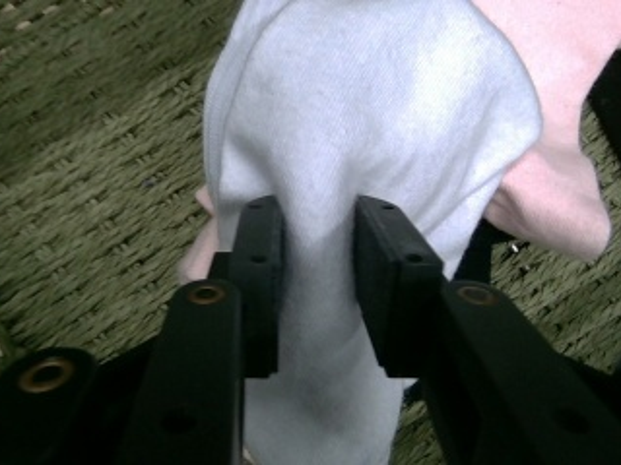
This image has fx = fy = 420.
Query: Is pixel column 402, row 305 more remote from the camera than pixel column 24, row 41?
a. No
b. Yes
Result: a
